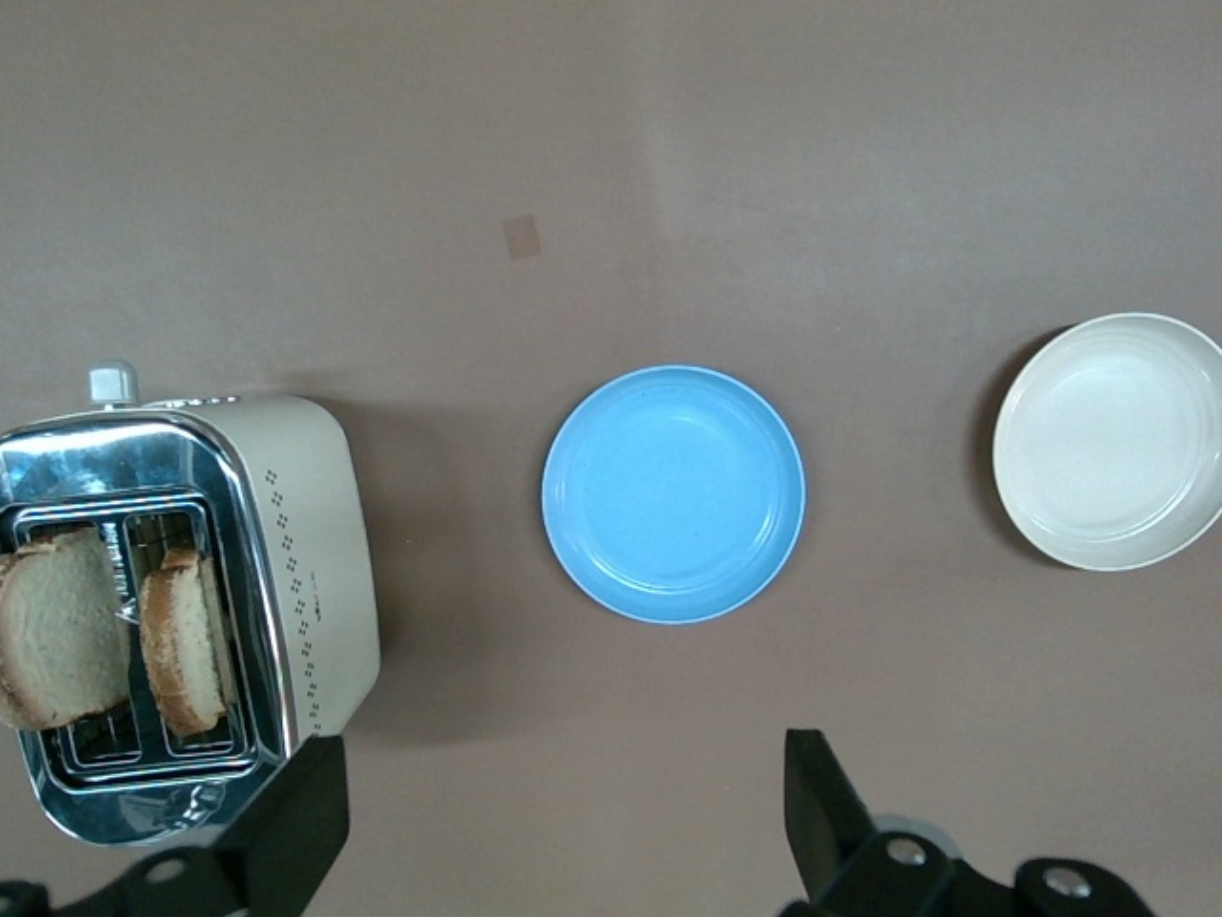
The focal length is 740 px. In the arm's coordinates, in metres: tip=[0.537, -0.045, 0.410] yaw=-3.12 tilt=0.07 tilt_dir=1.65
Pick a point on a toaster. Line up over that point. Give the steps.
Toaster: pixel (243, 482)
Going straight down, the gripper lands at: (601, 463)
Error right in the image ≈ -0.192 m
Error up in the image ≈ 0.020 m (as if seen from straight overhead; perspective puts the point's pixel below the landing spot)
Image right, in the arm's axes = (cos(yaw), sin(yaw)) = (cos(-3.12), sin(-3.12)) = (-1.000, -0.022)
Image up, in the arm's axes = (-sin(yaw), cos(yaw)) = (0.022, -1.000)
Move = error right * image right + error up * image up = -0.192 * (-1.000, -0.022) + 0.020 * (0.022, -1.000) = (0.192, -0.016) m
New position = tip + move = (0.537, -0.045) + (0.192, -0.016) = (0.729, -0.061) m
Distance to move = sqrt(0.192^2 + (-0.016)^2) = 0.193 m
Lined up to begin with (within 0.02 m)? 0.193 >= 0.02, so no
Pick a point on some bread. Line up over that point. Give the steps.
Bread: pixel (65, 654)
Going straight down, the gripper lands at: (601, 463)
Error right in the image ≈ -0.287 m
Error up in the image ≈ -0.069 m
Image right, in the arm's axes = (cos(yaw), sin(yaw)) = (cos(-3.12), sin(-3.12)) = (-1.000, -0.022)
Image up, in the arm's axes = (-sin(yaw), cos(yaw)) = (0.022, -1.000)
Move = error right * image right + error up * image up = -0.287 * (-1.000, -0.022) + (-0.069) * (0.022, -1.000) = (0.285, 0.075) m
New position = tip + move = (0.537, -0.045) + (0.285, 0.075) = (0.822, 0.030) m
Distance to move = sqrt(0.285^2 + 0.075^2) = 0.295 m
Lined up to begin with (within 0.02 m)? 0.295 >= 0.02, so no
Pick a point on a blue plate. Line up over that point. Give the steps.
Blue plate: pixel (673, 476)
Going straight down, the gripper lands at: (601, 463)
Error right in the image ≈ 0.055 m
Error up in the image ≈ -0.012 m
Image right, in the arm's axes = (cos(yaw), sin(yaw)) = (cos(-3.12), sin(-3.12)) = (-1.000, -0.022)
Image up, in the arm's axes = (-sin(yaw), cos(yaw)) = (0.022, -1.000)
Move = error right * image right + error up * image up = 0.055 * (-1.000, -0.022) + (-0.012) * (0.022, -1.000) = (-0.055, 0.011) m
New position = tip + move = (0.537, -0.045) + (-0.055, 0.011) = (0.482, -0.034) m
Distance to move = sqrt((-0.055)^2 + 0.011^2) = 0.056 m
Lined up to begin with (within 0.02 m)? 0.056 >= 0.02, so no
